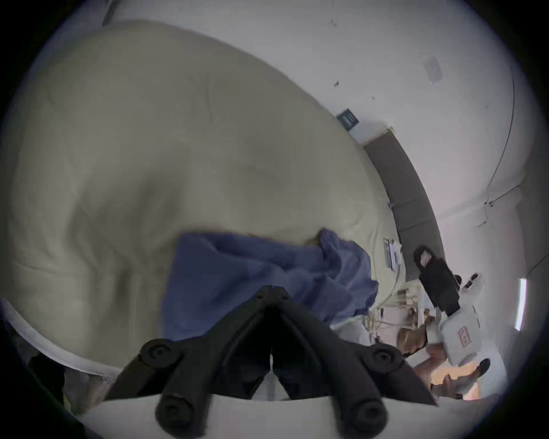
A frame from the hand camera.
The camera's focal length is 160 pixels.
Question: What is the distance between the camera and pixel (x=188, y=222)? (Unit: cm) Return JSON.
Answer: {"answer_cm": 16.0}

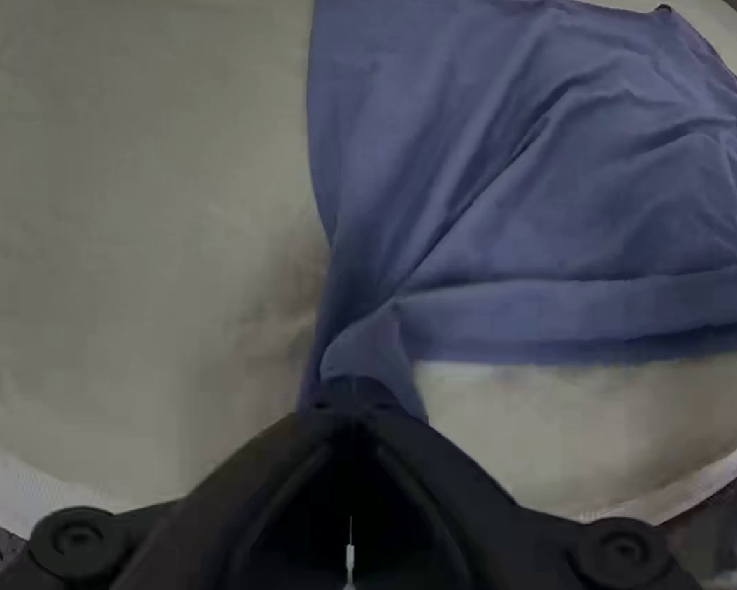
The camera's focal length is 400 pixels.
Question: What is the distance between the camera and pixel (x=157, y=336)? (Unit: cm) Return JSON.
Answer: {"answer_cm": 18.7}

